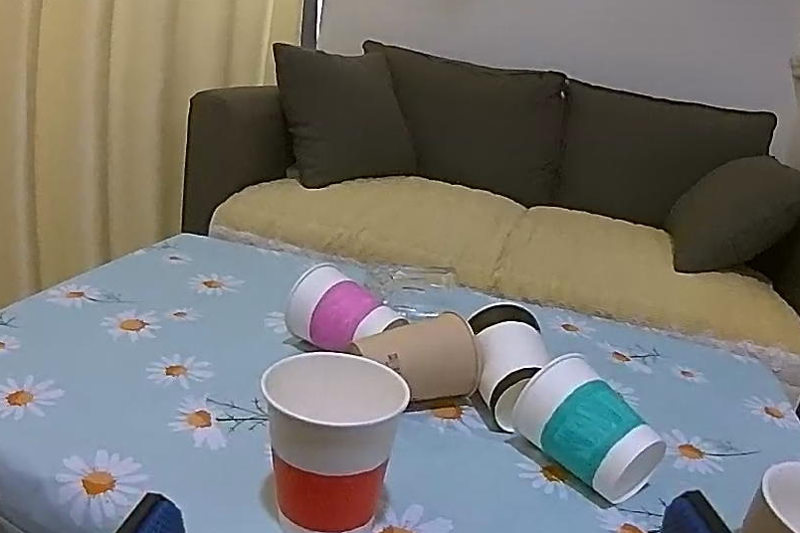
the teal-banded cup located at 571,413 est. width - 6.0 cm
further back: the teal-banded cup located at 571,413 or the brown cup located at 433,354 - the brown cup
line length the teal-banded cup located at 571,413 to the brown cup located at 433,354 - 11.5 cm
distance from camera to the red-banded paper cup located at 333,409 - 29.5 cm
